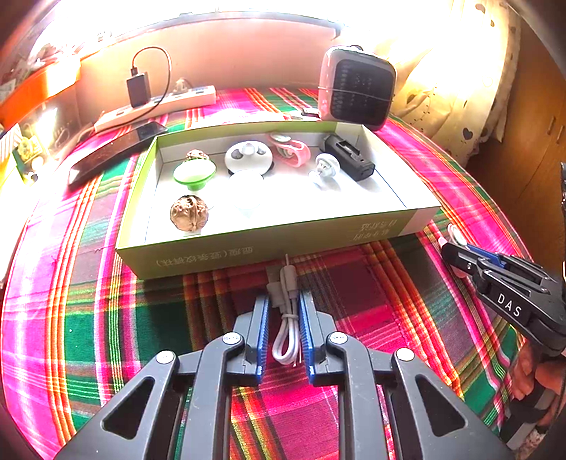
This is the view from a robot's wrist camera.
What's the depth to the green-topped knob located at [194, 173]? approx. 145 millimeters
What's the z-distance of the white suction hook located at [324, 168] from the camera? approx. 193 millimeters
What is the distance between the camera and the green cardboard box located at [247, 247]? approx. 124 millimeters
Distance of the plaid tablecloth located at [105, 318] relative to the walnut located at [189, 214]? approx. 96 millimeters
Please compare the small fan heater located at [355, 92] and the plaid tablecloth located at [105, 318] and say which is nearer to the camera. the plaid tablecloth
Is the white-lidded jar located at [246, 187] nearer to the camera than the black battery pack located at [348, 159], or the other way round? the white-lidded jar
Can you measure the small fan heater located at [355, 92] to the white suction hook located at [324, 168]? approx. 168 millimeters
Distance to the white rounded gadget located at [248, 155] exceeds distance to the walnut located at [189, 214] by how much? approx. 55 millimeters
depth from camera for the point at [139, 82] approx. 257 millimeters
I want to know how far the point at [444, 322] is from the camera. approx. 125 millimeters
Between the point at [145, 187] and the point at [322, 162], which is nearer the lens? the point at [145, 187]
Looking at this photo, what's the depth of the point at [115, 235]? approx. 146 millimeters
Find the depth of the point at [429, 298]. approx. 138 millimeters
